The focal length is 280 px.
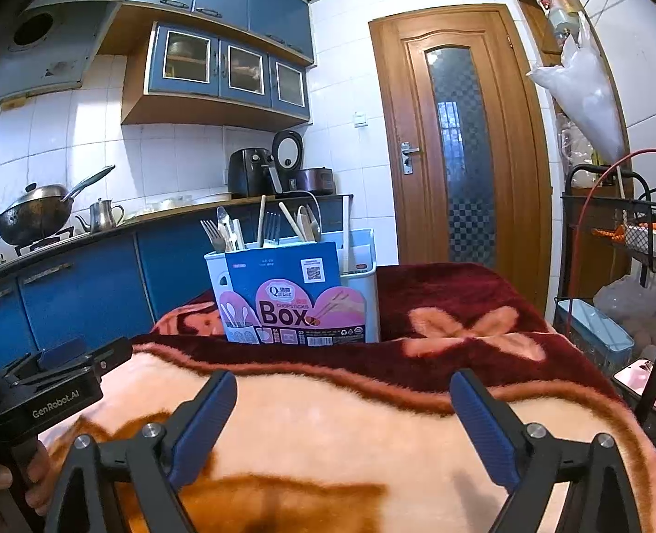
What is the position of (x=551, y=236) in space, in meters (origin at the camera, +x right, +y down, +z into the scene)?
(1.114, -0.181, 1.096)

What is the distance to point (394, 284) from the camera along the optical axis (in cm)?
45.9

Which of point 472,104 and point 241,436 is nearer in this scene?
point 241,436

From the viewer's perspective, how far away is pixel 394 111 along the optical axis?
1.37m

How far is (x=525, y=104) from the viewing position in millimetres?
999

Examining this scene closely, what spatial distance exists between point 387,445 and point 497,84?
5.330 feet

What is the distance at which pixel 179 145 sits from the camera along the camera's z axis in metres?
1.22

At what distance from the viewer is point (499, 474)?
0.05 metres

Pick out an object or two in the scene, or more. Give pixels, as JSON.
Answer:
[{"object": "wire rack", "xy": [641, 250]}]

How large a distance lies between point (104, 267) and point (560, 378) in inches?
35.11

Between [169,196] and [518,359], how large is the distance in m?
1.45

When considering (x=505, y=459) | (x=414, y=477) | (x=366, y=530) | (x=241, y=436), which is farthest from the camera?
(x=241, y=436)

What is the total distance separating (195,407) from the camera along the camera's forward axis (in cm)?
7.9

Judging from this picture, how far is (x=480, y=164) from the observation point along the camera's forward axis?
122.5 centimetres

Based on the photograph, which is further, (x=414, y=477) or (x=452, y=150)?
(x=452, y=150)

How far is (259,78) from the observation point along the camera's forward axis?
1.26 meters

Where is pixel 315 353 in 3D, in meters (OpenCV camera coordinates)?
(-0.013, 0.085, 0.270)

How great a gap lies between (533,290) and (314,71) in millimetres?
1870
